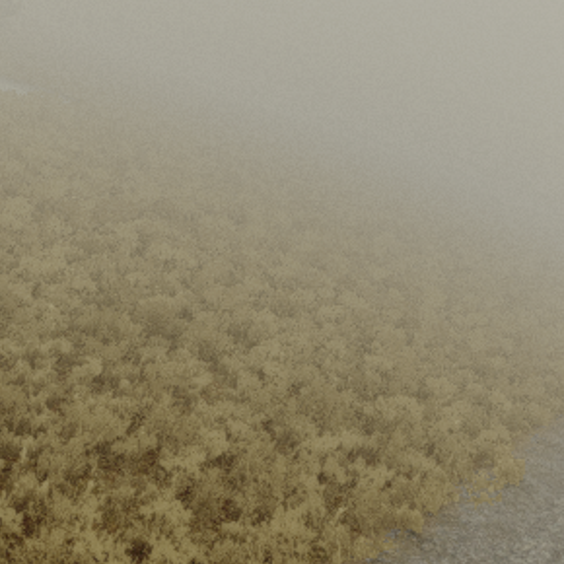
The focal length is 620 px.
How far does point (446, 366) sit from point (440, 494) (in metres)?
5.74

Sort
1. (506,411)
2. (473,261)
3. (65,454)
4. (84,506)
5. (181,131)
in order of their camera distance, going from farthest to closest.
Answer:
(181,131), (473,261), (506,411), (65,454), (84,506)

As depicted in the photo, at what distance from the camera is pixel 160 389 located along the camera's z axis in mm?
9254

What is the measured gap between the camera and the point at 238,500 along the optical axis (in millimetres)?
7883

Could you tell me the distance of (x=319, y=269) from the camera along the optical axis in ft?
62.0

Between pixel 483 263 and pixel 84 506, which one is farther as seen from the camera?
pixel 483 263

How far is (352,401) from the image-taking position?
36.8 feet

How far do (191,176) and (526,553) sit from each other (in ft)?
61.5

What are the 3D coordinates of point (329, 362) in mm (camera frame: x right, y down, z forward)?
(1009, 1487, 12175)

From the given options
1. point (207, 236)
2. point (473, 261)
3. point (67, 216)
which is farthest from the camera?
point (473, 261)

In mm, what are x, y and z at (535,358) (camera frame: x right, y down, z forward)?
(7106, 2135, 16649)

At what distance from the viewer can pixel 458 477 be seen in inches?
398

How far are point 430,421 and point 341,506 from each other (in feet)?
11.2

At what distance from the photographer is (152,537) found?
22.0 ft

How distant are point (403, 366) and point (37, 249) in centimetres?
736

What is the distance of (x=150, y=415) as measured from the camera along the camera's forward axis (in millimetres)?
8861

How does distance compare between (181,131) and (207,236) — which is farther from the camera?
(181,131)

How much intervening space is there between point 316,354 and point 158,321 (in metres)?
2.92

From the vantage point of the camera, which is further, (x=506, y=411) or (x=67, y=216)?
(x=67, y=216)
